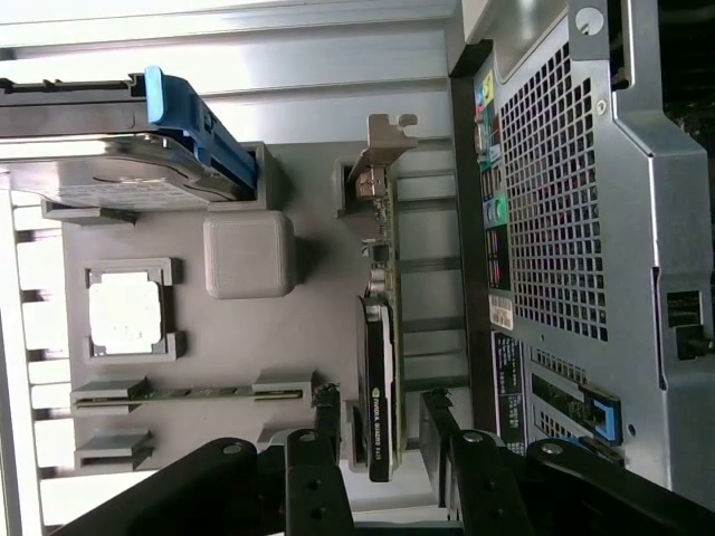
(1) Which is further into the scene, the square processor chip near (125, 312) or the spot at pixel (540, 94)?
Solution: the square processor chip near (125, 312)
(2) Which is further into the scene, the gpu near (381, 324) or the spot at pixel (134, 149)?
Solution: the gpu near (381, 324)
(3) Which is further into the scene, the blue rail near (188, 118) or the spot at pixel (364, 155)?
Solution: the spot at pixel (364, 155)
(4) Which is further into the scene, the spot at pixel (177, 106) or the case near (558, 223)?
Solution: the case near (558, 223)
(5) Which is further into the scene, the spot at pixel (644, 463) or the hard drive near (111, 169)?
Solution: the hard drive near (111, 169)
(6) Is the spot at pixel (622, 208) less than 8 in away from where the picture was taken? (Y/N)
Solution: Y
